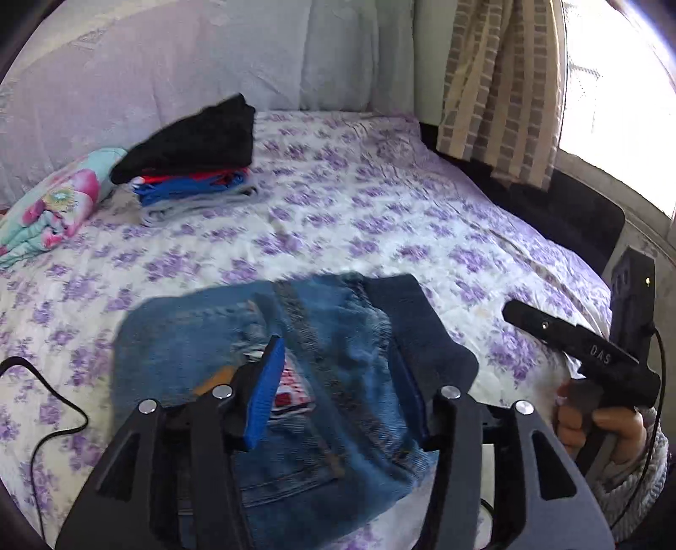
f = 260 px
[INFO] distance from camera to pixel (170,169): 0.35 m.
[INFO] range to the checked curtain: 0.47 m.
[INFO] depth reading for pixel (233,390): 0.07 m.
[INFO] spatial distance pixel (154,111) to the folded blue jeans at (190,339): 0.83 m.
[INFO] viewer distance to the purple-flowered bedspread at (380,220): 0.42 m.
